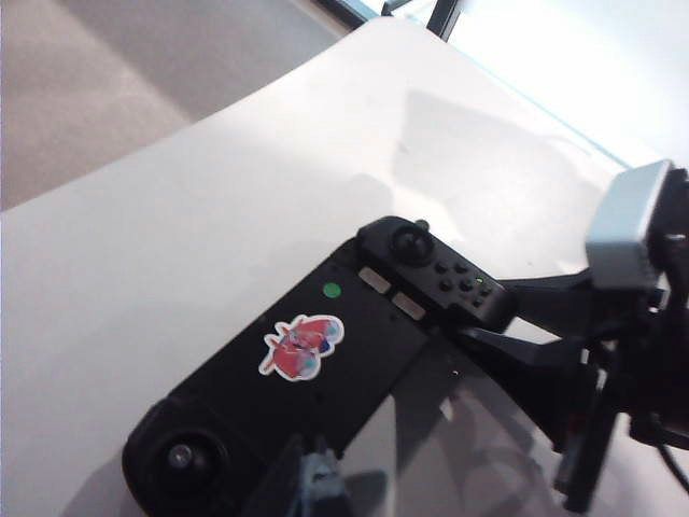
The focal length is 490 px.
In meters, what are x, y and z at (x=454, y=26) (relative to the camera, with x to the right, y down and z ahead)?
(0.296, -0.682, 1.435)

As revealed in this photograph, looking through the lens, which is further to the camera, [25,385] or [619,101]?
[619,101]

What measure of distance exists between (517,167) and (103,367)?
1.187ft

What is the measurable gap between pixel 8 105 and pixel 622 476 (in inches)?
50.36

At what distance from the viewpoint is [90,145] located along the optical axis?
1071 mm

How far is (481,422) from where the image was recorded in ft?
0.990

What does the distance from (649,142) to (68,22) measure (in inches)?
59.89

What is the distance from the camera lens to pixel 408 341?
0.282m

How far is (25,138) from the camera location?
1.032 metres

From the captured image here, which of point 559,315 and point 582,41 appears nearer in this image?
point 559,315

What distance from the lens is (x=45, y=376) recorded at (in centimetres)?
24.3

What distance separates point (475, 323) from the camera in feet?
0.954

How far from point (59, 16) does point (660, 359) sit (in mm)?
1497

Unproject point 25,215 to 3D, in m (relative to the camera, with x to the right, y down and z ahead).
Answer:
(-0.191, -0.026, 0.286)

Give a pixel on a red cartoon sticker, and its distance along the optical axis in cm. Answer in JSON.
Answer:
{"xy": [301, 347], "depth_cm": 26.5}

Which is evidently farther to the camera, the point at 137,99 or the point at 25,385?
the point at 137,99

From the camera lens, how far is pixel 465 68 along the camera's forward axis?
0.500 meters

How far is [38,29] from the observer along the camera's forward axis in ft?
3.914
